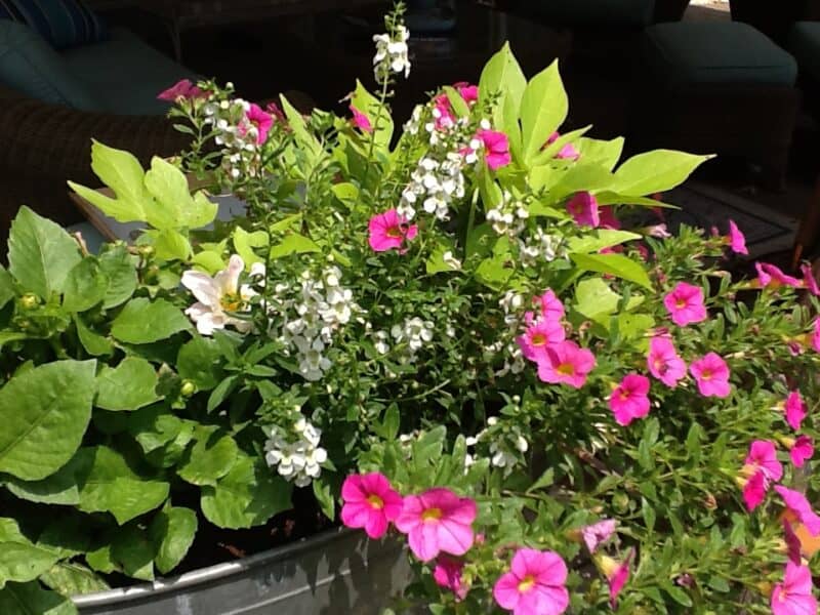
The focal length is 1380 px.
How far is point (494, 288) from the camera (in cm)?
77.6
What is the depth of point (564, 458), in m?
0.773
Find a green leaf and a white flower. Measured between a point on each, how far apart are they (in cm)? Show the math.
Green leaf: pixel (654, 171), depth ≈ 83.2 cm
White flower: pixel (218, 297), depth ≈ 75.1 cm
Difference across the image ≈ 26.3 cm
Depth difference = 83.2 - 75.1 = 8.1 cm
Straight-line distance = √(difference across the image² + depth difference²) = √(26.3² + 8.1²) = 27.5 cm
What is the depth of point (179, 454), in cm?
74.0
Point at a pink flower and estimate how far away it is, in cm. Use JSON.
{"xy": [437, 523], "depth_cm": 67.6}
